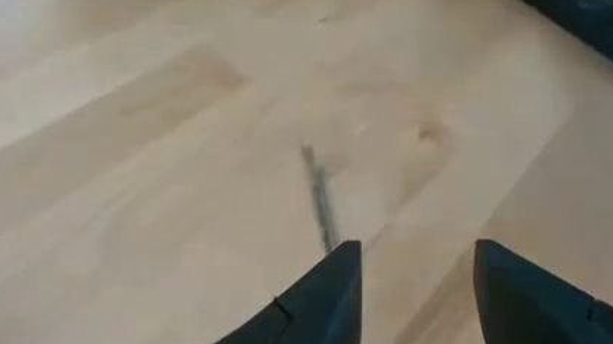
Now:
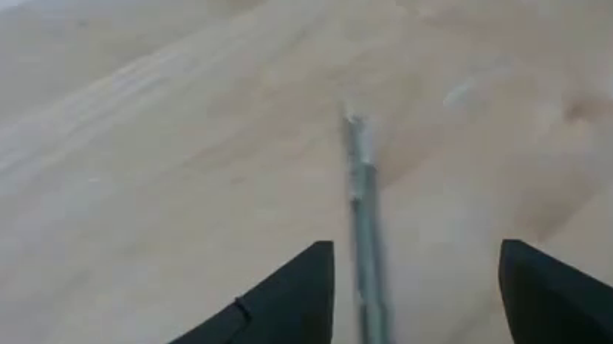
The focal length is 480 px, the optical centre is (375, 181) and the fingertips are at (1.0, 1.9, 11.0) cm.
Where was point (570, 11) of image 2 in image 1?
[421, 75]
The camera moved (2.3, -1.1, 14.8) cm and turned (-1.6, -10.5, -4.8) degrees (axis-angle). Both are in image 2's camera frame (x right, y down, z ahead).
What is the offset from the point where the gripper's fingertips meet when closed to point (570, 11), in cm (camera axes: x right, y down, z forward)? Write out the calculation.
Same point in image 1: (421, 75)
Lens distortion: small
Corrected for the turn = (421, 75) rotated by (1.6, 10.5, 4.8) degrees = (523, 65)
Parallax in y = 65 - 11 = 54 px
Pixels from centre = 65 - 181 = -116 px
Depth = (focal length * move down - pixels from centre * move ahead) / parallax = (480 * (-1.1) - (-116) * 14.8) / 54 = (-528 - (-1716.8)) / 54 = 1188.8 / 54 = 22.0 cm
Right of the camera = (x - centre x) * depth / focal length = (570 - 375) * 22.0 / 480 = 8.9 cm
Down from the camera = (y - centre y) * depth / focal length = (11 - 181) * 22.0 / 480 = -7.8 cm
From the fingertips = (right, down, depth) - fingertips = (8.9, -7.8, 22.0) - (1.0, 1.9, 11.0) = (7.9, -9.7, 11.0) cm
Would the fingertips close on that exact spot? no
